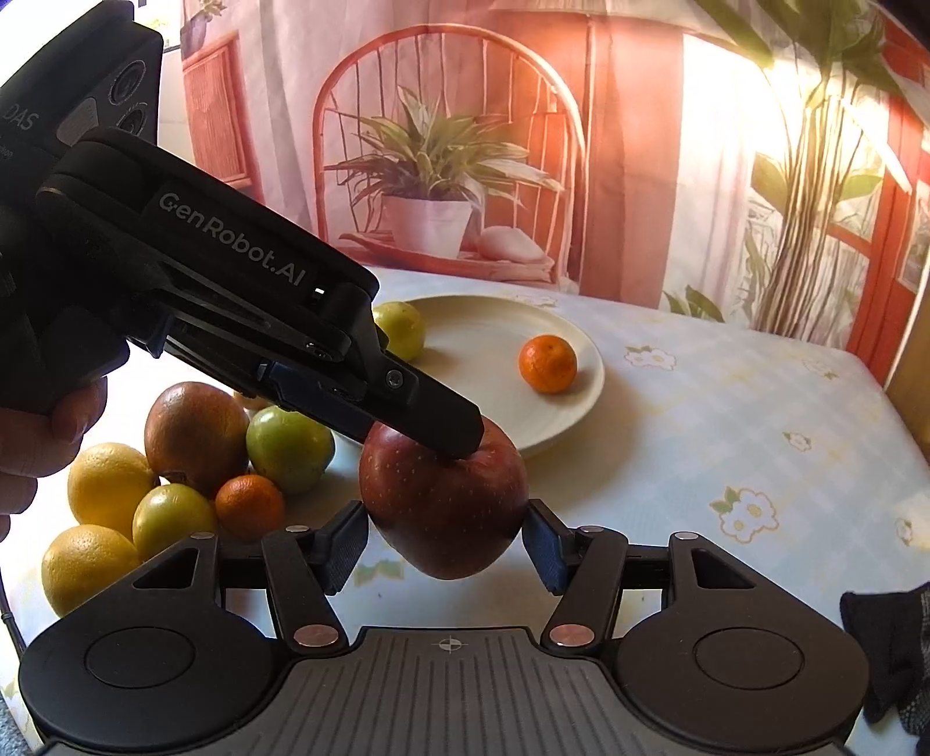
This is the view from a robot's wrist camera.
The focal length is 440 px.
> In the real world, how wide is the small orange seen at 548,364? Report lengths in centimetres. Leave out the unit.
3.9
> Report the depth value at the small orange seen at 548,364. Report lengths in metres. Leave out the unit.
0.267
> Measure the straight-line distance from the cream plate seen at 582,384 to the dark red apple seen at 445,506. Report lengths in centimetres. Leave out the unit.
18.2
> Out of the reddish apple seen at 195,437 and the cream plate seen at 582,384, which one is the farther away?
cream plate
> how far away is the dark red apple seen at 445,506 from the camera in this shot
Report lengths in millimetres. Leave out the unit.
117
